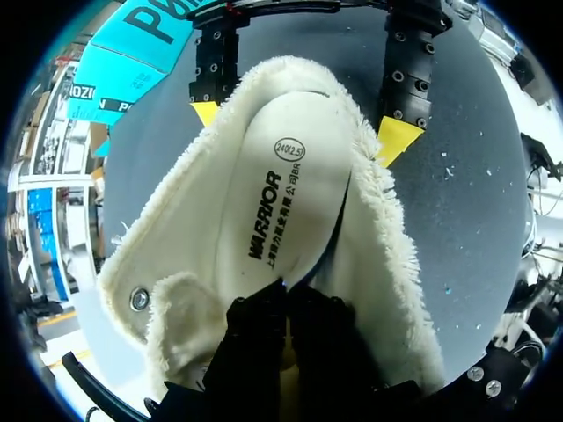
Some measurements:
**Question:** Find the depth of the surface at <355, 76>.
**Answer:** 9.3 cm

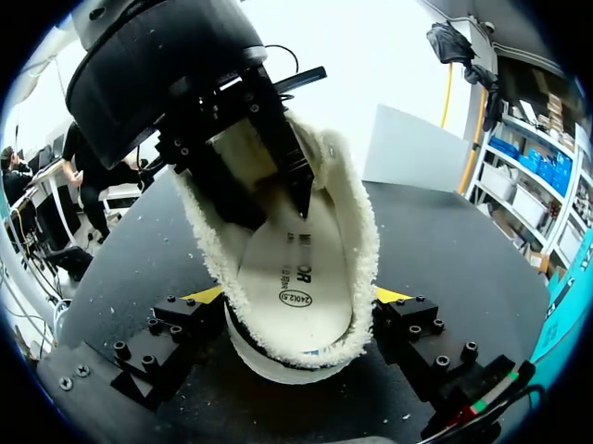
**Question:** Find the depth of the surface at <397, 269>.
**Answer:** 15.4 cm

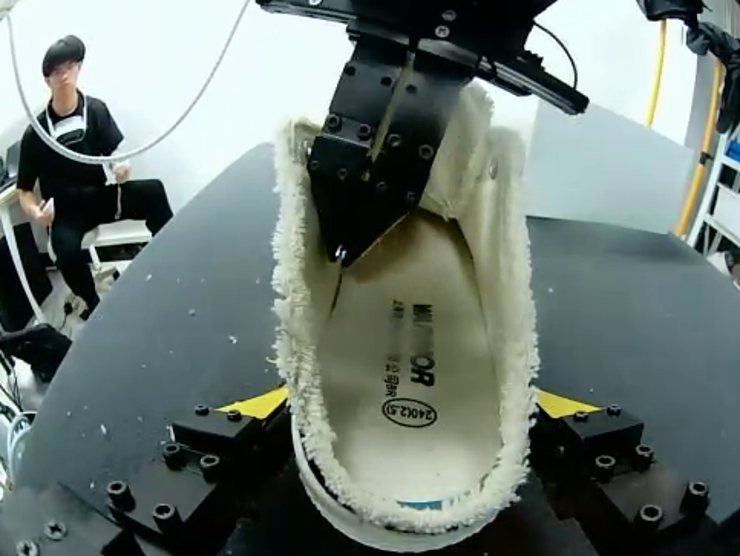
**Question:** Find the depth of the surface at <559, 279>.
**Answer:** 21.1 cm

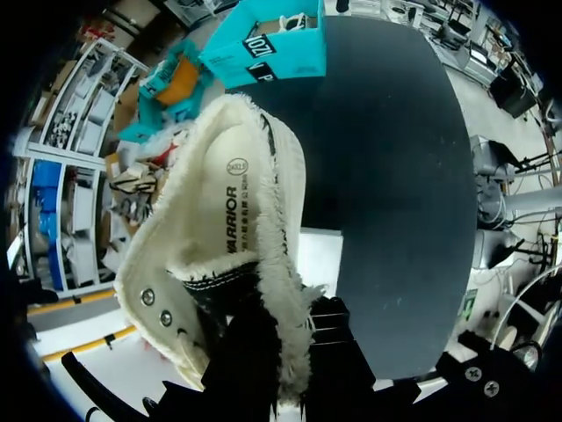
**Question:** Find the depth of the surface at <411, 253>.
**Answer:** 31.7 cm

